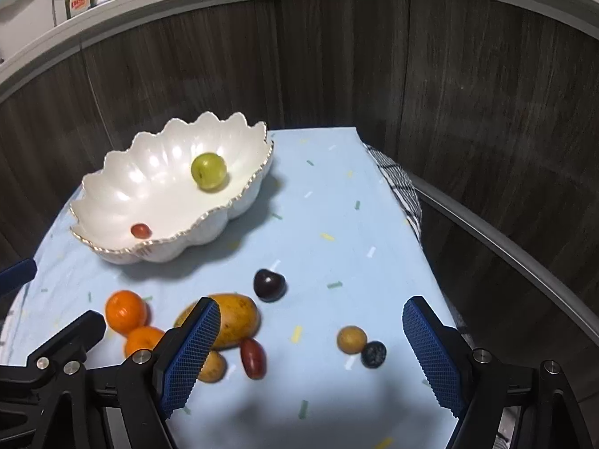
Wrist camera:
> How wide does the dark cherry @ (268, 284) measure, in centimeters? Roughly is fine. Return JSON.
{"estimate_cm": 3}
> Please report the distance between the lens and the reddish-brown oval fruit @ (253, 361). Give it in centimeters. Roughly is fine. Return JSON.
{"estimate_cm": 18}
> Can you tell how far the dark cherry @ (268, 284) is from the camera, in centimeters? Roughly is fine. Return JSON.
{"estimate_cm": 23}
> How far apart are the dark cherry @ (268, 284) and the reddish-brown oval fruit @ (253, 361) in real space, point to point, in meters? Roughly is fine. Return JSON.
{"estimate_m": 0.07}
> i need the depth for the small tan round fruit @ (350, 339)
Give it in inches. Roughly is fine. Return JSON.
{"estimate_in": 7}
